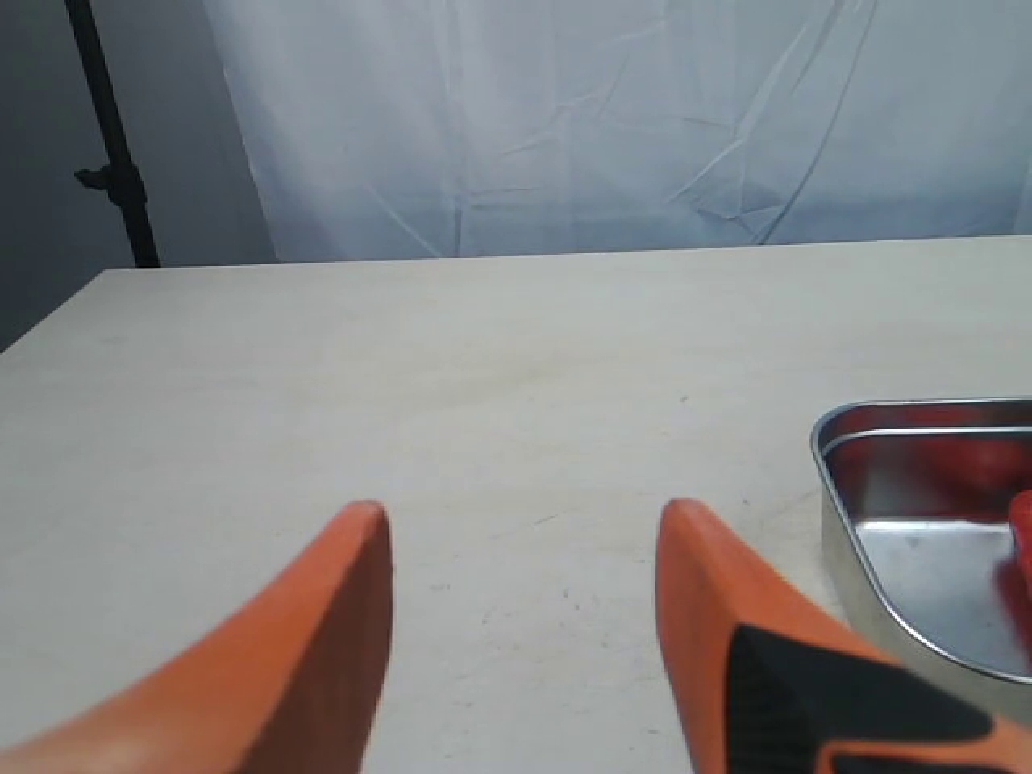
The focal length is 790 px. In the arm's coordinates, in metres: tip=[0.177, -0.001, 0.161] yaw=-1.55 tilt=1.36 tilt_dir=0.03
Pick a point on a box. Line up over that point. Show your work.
Box: pixel (839, 445)
Going straight down, the gripper lands: below the picture
Offset right in the picture: about 0.145 m
Offset up in the picture: about 0.203 m
Picture right, in the arm's axes = (cos(yaw), sin(yaw)) = (cos(-1.55), sin(-1.55)) = (0.021, -1.000)
Picture up, in the arm's axes = (-sin(yaw), cos(yaw)) = (1.000, 0.021)
Move = offset right * picture right + offset up * picture up = 0.145 * (0.021, -1.000) + 0.203 * (1.000, 0.021) = (0.206, -0.141) m
Goal = tip + move = (0.177, -0.001) + (0.206, -0.141) = (0.383, -0.142) m
Length of the move = sqrt(0.206^2 + (-0.141)^2) = 0.250 m
Lined up before moving (within 0.02 m)? 0.250 >= 0.02, so no
